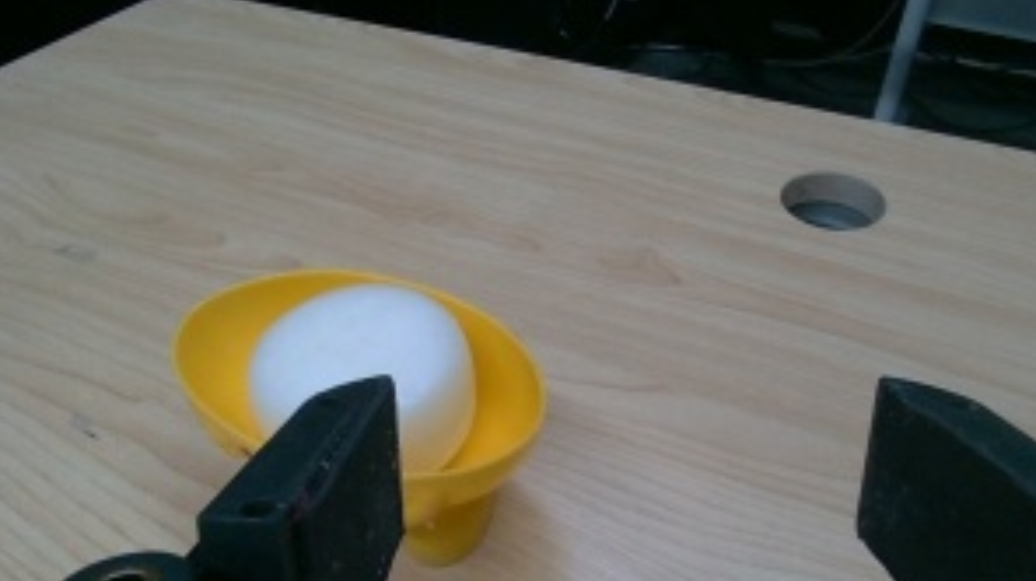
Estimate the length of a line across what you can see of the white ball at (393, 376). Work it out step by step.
Real span ≈ 6.4 cm
Endpoints: (259, 342), (473, 396)
Span in the image = √((473 - 259)² + (396 - 342)²) = 221 px
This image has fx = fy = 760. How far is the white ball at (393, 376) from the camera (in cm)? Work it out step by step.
Distance = focal length · real span / span in the image = 760 · 6.4 / 221 = 22.0 cm
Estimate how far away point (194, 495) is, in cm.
26.8
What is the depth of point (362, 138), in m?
0.43
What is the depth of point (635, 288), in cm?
33.3
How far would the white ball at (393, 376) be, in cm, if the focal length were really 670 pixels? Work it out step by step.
Distance = focal length · real span / span in the image = 670 · 6.4 / 221 = 19.4 cm
